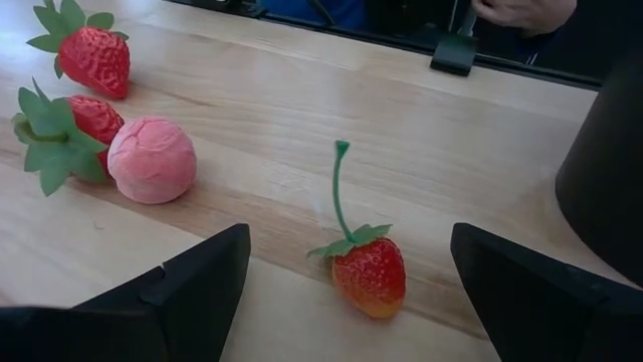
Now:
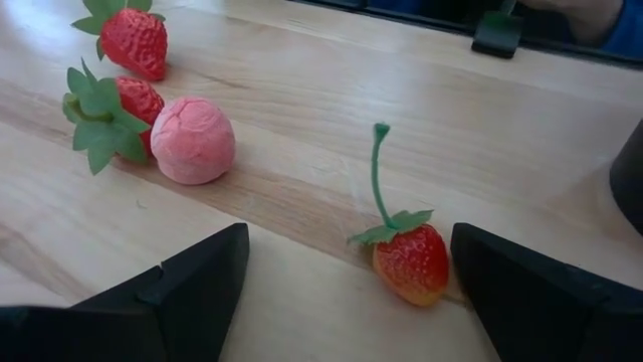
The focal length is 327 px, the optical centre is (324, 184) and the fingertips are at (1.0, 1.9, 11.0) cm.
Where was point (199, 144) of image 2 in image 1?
[158, 163]
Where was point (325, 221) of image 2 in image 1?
[285, 237]
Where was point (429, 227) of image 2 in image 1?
[386, 241]
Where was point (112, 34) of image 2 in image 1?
[70, 52]
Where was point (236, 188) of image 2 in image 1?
[198, 206]
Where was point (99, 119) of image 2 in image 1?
[53, 139]
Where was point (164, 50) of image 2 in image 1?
[126, 69]
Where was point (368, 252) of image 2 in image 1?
[327, 266]
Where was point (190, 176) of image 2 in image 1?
[150, 195]
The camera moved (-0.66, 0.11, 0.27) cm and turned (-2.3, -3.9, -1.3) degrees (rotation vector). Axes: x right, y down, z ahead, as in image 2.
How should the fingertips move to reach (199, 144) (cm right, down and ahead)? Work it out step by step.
Same point in image 1: (158, 163)
Lens distortion: small
Without the rotation = (158, 163) rotated by (2.3, 3.9, 1.3) degrees = (185, 147)
Parallax in x = 185 − 199 = -14 px
Pixels from centre = 185 − 324 = -139 px
Depth = (focal length × move right − pixels from centre × move ahead) / parallax = (327 × (-0.66) − (-139) × 0.27) / (-14) = (-215.82 − (-37.53)) / (-14) = -178.29 / (-14) = 12.7 cm
Right of the camera = (x − centre x) × depth / focal length = (199 − 324) × 12.7 / 327 = -4.9 cm
Down from the camera = (y − centre y) × depth / focal length = (144 − 184) × 12.7 / 327 = -1.6 cm
From the fingertips = (right, down, depth) − fingertips = (-4.9, -1.6, 12.7) − (1.0, 1.9, 11.0) = (-5.9, -3.5, 1.7) cm
Between the fingers? no
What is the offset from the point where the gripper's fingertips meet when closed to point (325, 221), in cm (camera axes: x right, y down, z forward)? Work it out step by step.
Same point in image 1: (285, 237)
Lens distortion: small
Without the rotation = (285, 237) rotated by (2.3, 3.9, 1.3) degrees = (307, 223)
Parallax in x = 307 − 325 = -18 px
Pixels from centre = 307 − 324 = -17 px
Depth = (focal length × move right − pixels from centre × move ahead) / parallax = (327 × (-0.66) − (-17) × 0.27) / (-18) = (-215.82 − (-4.59)) / (-18) = -211.23 / (-18) = 11.7 cm
Right of the camera = (x − centre x) × depth / focal length = (325 − 324) × 11.7 / 327 = 0.0 cm
Down from the camera = (y − centre y) × depth / focal length = (221 − 184) × 11.7 / 327 = 1.3 cm
From the fingertips = (right, down, depth) − fingertips = (0.0, 1.3, 11.7) − (1.0, 1.9, 11.0) = (-1.0, -0.6, 0.7) cm
Between the fingers? maybe
